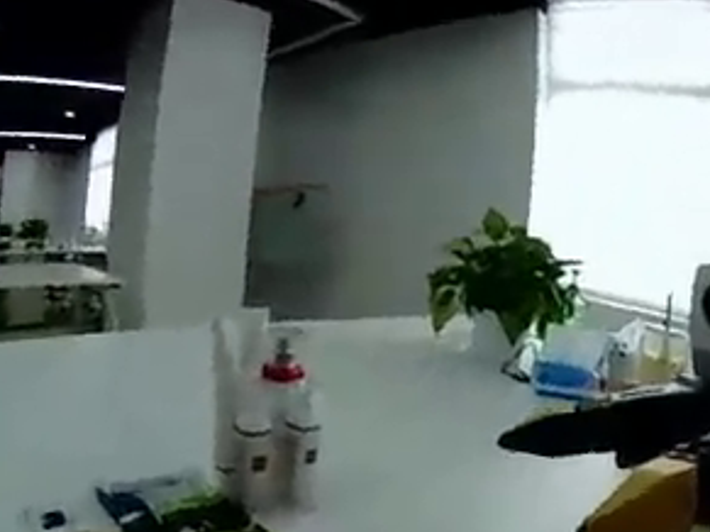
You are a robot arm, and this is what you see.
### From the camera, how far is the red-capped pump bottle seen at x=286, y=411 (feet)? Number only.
1.5

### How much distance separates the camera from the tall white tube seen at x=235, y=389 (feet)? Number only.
1.4

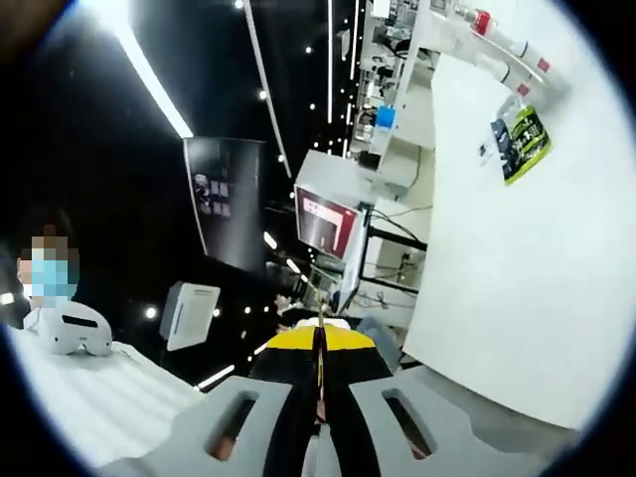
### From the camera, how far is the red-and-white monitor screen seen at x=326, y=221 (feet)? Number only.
2.4

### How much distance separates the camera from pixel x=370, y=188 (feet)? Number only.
14.2

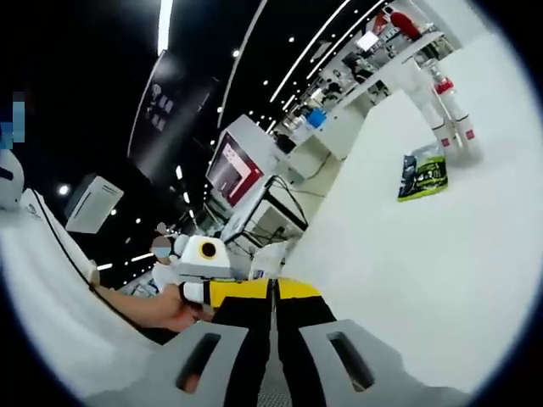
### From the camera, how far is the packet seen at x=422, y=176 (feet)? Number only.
0.8

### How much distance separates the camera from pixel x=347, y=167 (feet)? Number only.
2.1

